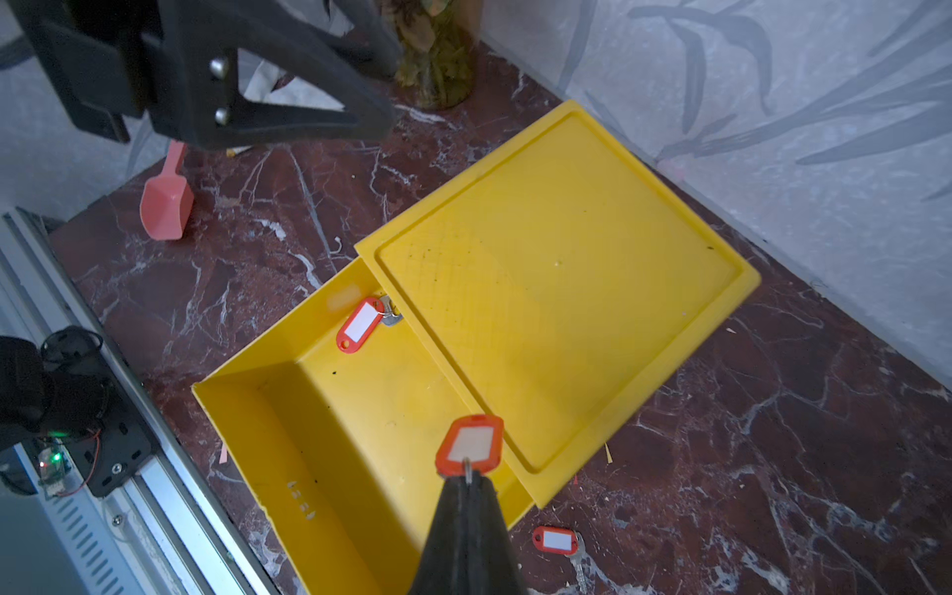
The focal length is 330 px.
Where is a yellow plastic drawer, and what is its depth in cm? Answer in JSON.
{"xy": [319, 437], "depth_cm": 25.9}
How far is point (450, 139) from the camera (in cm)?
53.2
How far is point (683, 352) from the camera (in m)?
0.206
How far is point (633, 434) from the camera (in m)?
0.404
